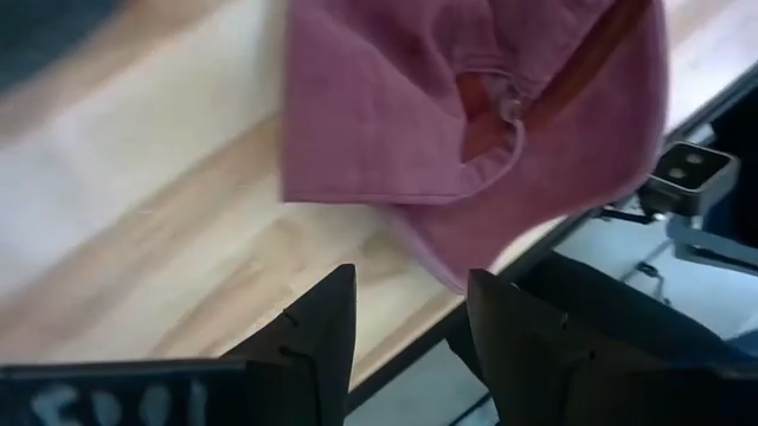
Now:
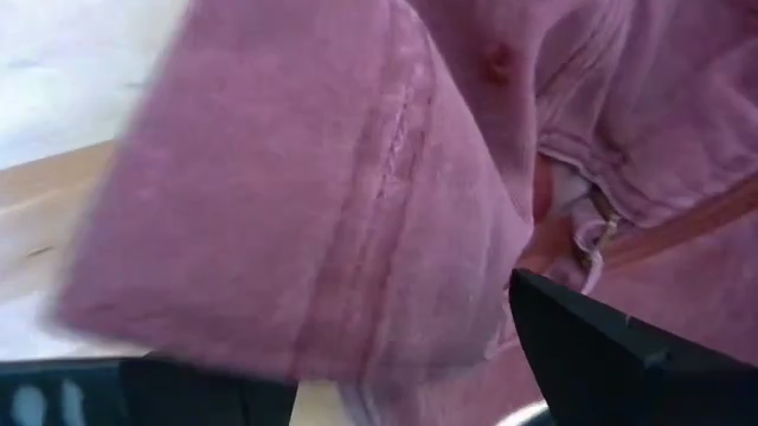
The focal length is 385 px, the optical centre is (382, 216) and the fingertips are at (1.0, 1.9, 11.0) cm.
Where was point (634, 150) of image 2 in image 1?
[521, 53]
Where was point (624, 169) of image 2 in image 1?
[521, 65]
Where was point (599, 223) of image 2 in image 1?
[512, 102]
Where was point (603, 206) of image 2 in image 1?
[517, 89]
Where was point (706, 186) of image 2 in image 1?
[554, 66]
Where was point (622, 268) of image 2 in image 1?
[544, 124]
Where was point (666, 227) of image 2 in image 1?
[551, 94]
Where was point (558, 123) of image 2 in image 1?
[470, 53]
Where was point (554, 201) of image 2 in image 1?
[489, 97]
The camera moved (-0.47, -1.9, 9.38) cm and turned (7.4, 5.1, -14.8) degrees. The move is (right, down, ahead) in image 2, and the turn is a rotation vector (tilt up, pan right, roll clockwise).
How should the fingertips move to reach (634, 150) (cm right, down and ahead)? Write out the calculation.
In image 1: (521, 53)
Lens distortion: small
With the camera's turn undone = (521, 53) rotated by (-7.4, -5.1, 14.8) degrees = (507, 146)
Parallax in x = 507 − 634 = -127 px
Pixels from centre = 507 − 382 = 125 px
Depth = (focal length × move right − pixels from centre × move ahead) / parallax = (385 × (-0.47) − 125 × 9.38) / (-127) = (-180.95 − 1172.5) / (-127) = -1353.45 / (-127) = 10.7 cm
Right of the camera = (x − centre x) × depth / focal length = (634 − 382) × 10.7 / 385 = 7.0 cm
Down from the camera = (y − centre y) × depth / focal length = (150 − 216) × 10.7 / 385 = -1.8 cm
From the fingertips = (right, down, depth) − fingertips = (7.0, -1.8, 10.7) − (1.0, 1.9, 11.0) = (6.0, -3.7, -0.3) cm
Between the fingers? no
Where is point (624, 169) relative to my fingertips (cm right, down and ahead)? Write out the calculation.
In image 1: (521, 65)
Lens distortion: small
With the camera's turn undone = (521, 65) rotated by (-7.4, -5.1, 14.8) degrees = (505, 156)
Parallax in x = 505 − 624 = -119 px
Pixels from centre = 505 − 382 = 123 px
Depth = (focal length × move right − pixels from centre × move ahead) / parallax = (385 × (-0.47) − 123 × 9.38) / (-119) = (-180.95 − 1153.74) / (-119) = -1334.69 / (-119) = 11.2 cm
Right of the camera = (x − centre x) × depth / focal length = (624 − 382) × 11.2 / 385 = 7.0 cm
Down from the camera = (y − centre y) × depth / focal length = (169 − 216) × 11.2 / 385 = -1.4 cm
From the fingertips = (right, down, depth) − fingertips = (7.0, -1.4, 11.2) − (1.0, 1.9, 11.0) = (6.0, -3.3, 0.2) cm
Between the fingers? no
